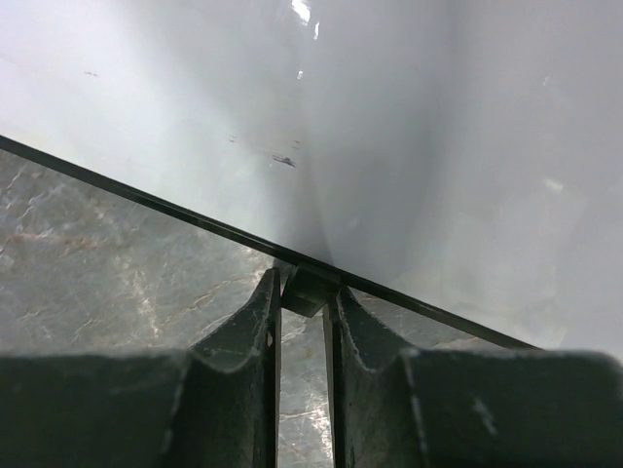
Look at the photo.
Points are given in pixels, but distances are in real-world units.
How much is the distance from point x=64, y=116 to point x=271, y=228?
Around 3.4 inches
Report the depth value at point x=485, y=131.
Around 5.1 inches
Find the depth of point x=333, y=129.
Around 5.3 inches
please estimate depth for point x=259, y=110
Around 5.3 inches
Quick one: depth of point x=64, y=116?
Around 5.5 inches
What distance is point x=212, y=183 from the camera at?
Around 5.7 inches
